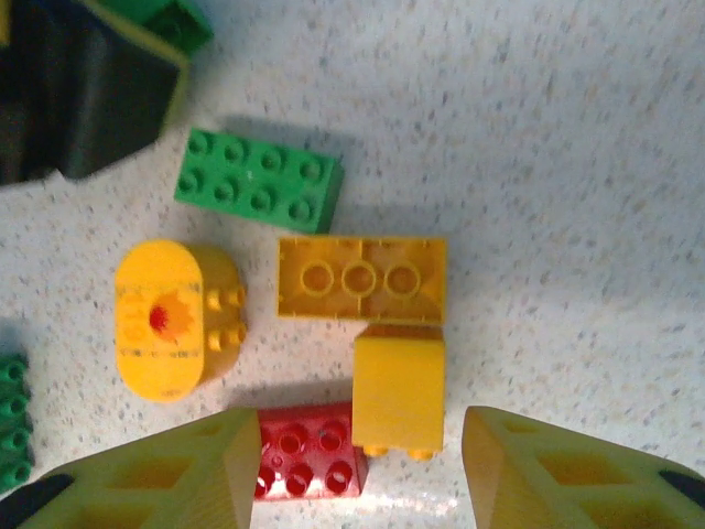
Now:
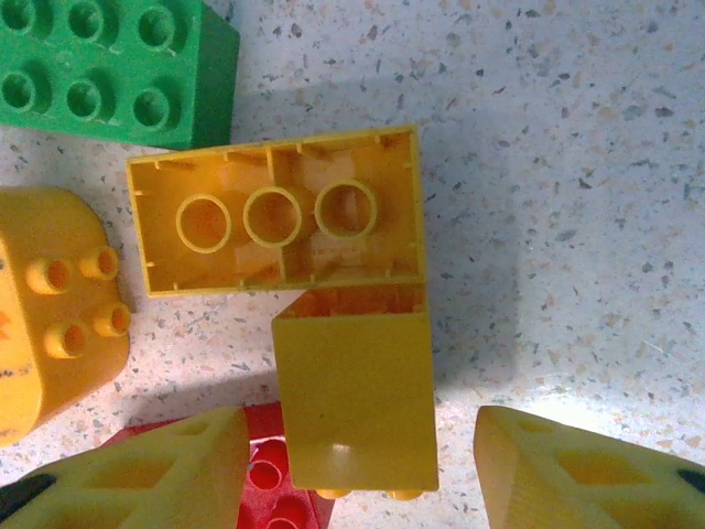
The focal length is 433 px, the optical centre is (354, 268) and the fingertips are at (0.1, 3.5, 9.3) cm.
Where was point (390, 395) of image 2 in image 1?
[418, 389]
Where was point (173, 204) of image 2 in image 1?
[300, 265]
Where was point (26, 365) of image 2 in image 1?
[197, 350]
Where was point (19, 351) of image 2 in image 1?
[194, 341]
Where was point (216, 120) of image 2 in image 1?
[327, 218]
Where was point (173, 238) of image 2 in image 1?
[296, 285]
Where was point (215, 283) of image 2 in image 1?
[320, 313]
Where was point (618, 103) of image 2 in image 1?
[564, 235]
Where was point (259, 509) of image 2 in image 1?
[323, 465]
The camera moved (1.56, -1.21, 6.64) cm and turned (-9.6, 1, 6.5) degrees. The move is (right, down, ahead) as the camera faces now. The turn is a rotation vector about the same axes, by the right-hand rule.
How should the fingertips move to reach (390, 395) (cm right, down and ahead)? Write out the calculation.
Match in image 1: (418, 389)
Lens distortion: small
Corrected for the turn = (418, 389) rotated by (9.6, -1, -6.5) degrees = (417, 306)
Shift in y = 306 − 395 = -89 px
Pixels from centre = 306 − 268 = 38 px
Depth = (focal length × move down − pixels from centre × move ahead) ÷ shift = (433 × (-1.21) − 38 × 6.64) ÷ (-89) = (-523.93 − 252.32) ÷ (-89) = -776.25 ÷ (-89) = 8.7 cm
Right of the camera = (x − centre x) × depth ÷ focal length = (390 − 354) × 8.7 ÷ 433 = 0.7 cm
Down from the camera = (y − centre y) × depth ÷ focal length = (395 − 268) × 8.7 ÷ 433 = 2.6 cm
From the fingertips = (right, down, depth) − fingertips = (0.7, 2.6, 8.7) − (0.1, 3.5, 9.3) = (0.6, -0.9, -0.6) cm
Would the fingertips close on that exact spot? maybe
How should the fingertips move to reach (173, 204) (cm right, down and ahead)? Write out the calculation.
Match in image 1: (300, 265)
Lens distortion: small
Corrected for the turn = (300, 265) rotated by (9.6, -1, -6.5) degrees = (287, 198)
Shift in x = 287 − 173 = 114 px
Pixels from centre = 287 − 354 = -67 px
Depth = (focal length × move right − pixels from centre × move ahead) ÷ shift = (433 × 1.56 − (-67) × 6.64) ÷ 114 = (675.48 − (-444.88)) ÷ 114 = 1120.36 ÷ 114 = 9.8 cm
Right of the camera = (x − centre x) × depth ÷ focal length = (173 − 354) × 9.8 ÷ 433 = -4.1 cm
Down from the camera = (y − centre y) × depth ÷ focal length = (204 − 268) × 9.8 ÷ 433 = -1.4 cm
From the fingertips = (right, down, depth) − fingertips = (-4.1, -1.4, 9.8) − (0.1, 3.5, 9.3) = (-4.2, -4.9, 0.5) cm
Would the fingertips close on that exact spot? no
